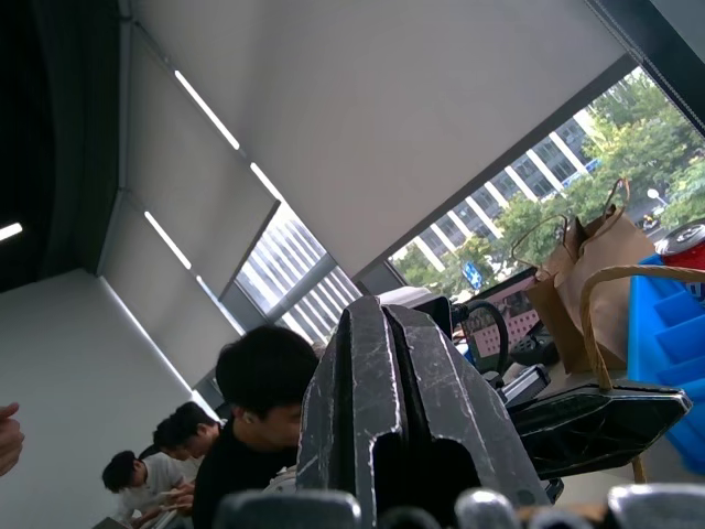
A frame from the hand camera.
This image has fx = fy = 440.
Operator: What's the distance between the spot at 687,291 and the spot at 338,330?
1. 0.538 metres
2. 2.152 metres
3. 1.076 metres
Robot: 1
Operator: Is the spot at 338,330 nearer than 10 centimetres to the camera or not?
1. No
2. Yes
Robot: 2
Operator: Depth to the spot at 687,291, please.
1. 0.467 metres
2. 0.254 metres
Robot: 1
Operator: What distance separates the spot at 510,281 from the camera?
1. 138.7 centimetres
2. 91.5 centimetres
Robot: 2
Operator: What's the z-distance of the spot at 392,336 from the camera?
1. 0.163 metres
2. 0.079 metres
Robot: 2
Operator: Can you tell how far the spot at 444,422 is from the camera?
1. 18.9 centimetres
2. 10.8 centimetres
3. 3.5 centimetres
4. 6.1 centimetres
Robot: 4
